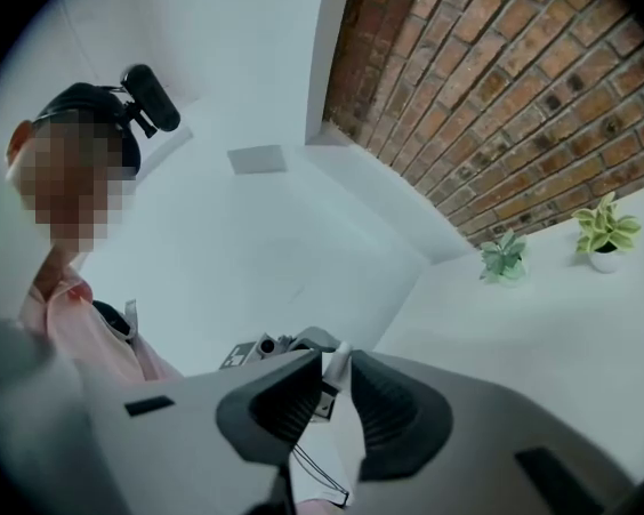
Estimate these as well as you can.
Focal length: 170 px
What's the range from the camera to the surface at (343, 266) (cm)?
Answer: approximately 65.5 centimetres
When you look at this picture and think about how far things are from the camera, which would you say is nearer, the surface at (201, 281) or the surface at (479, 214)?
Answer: the surface at (479, 214)
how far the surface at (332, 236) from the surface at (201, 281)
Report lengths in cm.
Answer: approximately 54.2 centimetres
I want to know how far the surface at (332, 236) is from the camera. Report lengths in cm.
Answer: approximately 68.4 centimetres
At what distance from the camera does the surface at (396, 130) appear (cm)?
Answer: approximately 46.7 centimetres
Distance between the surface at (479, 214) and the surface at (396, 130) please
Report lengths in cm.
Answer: approximately 40.1 centimetres
